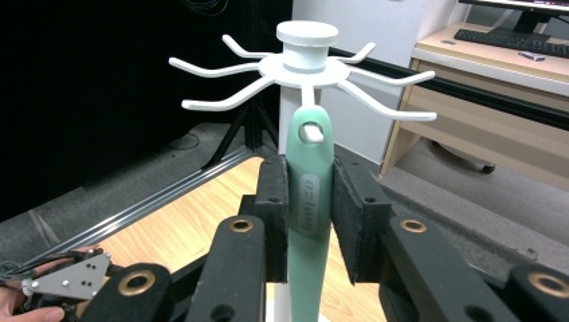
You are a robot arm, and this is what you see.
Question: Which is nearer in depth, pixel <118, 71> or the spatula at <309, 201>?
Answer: spatula at <309, 201>

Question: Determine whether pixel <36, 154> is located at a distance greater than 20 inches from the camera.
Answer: Yes.

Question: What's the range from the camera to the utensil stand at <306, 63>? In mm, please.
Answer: 121

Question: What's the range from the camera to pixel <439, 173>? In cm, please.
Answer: 171.5

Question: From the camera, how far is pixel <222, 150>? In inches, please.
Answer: 67.0

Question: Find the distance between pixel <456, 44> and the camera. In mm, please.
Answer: 1228

